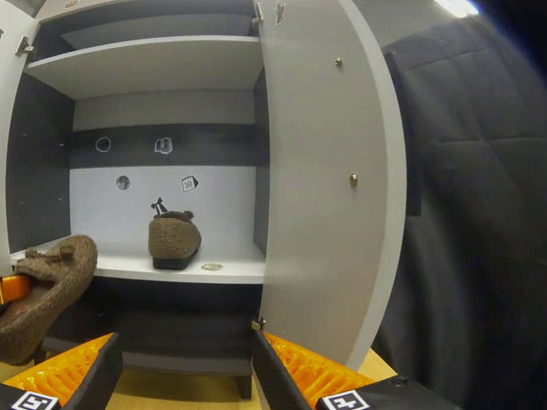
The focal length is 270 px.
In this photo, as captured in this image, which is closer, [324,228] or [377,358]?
[324,228]

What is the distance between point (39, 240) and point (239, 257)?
17.26 inches

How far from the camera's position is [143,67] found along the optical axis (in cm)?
44.6

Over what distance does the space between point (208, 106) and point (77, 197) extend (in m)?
0.445

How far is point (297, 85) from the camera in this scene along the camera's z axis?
250mm

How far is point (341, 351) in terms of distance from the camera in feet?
0.483

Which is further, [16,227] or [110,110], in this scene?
[110,110]

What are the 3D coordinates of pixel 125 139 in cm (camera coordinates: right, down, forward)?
(-36.2, -20.0, 58.0)

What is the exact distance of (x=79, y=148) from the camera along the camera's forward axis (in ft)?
1.798

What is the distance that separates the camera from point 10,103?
26.5 cm

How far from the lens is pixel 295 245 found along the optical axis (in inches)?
10.40

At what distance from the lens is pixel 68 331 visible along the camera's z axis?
33.8cm

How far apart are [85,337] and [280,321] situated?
37.8cm

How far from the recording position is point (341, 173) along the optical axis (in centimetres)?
18.0

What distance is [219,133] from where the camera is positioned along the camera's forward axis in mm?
636

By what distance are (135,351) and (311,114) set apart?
47.8 centimetres

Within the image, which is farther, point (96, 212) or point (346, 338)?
point (96, 212)

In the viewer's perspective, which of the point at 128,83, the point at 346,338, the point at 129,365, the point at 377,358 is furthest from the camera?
the point at 377,358

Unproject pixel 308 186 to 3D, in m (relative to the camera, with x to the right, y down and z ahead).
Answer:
(0.032, -0.019, 0.240)

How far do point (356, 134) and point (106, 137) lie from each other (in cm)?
64.5

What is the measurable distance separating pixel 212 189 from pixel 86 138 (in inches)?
14.98

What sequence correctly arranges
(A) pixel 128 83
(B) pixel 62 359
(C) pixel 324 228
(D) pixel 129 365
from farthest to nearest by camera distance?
(A) pixel 128 83, (D) pixel 129 365, (C) pixel 324 228, (B) pixel 62 359

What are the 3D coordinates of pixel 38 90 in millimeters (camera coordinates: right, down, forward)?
(-469, -313, 351)
